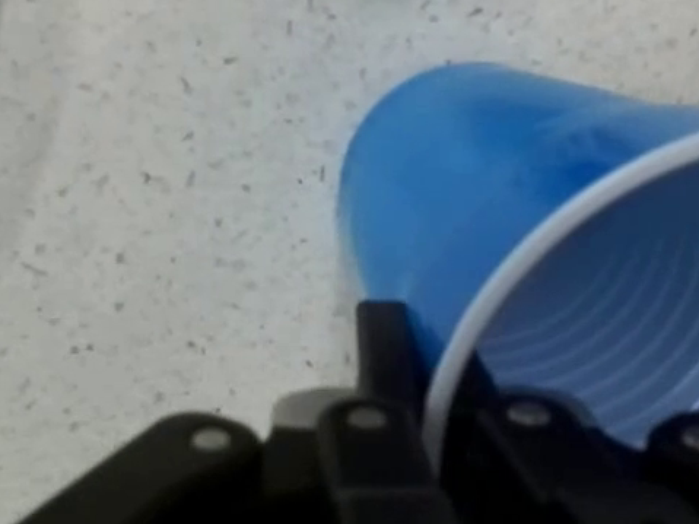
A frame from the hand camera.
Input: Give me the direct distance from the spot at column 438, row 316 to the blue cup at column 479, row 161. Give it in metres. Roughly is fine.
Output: around 0.03 metres
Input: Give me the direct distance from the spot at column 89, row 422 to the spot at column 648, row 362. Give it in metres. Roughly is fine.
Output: around 0.13 metres
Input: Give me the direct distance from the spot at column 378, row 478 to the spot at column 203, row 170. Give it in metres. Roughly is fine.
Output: around 0.14 metres
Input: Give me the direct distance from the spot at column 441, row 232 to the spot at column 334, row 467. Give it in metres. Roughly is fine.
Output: around 0.06 metres
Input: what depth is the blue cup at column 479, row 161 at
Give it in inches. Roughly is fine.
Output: around 7 inches
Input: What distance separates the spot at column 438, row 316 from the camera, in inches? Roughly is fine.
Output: around 6 inches
